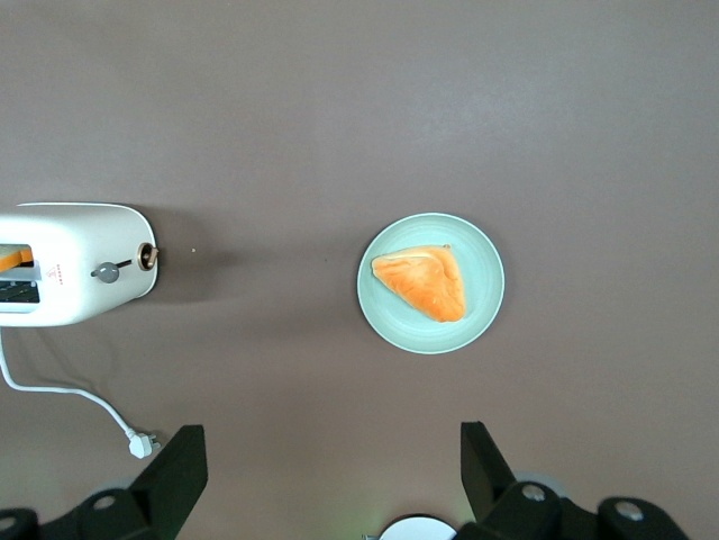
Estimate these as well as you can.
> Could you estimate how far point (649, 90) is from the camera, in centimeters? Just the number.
54
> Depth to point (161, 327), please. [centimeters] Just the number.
66
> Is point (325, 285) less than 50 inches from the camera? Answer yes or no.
yes
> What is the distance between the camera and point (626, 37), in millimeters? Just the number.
528
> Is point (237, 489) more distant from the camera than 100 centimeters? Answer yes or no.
no
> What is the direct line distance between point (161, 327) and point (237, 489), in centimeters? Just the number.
30
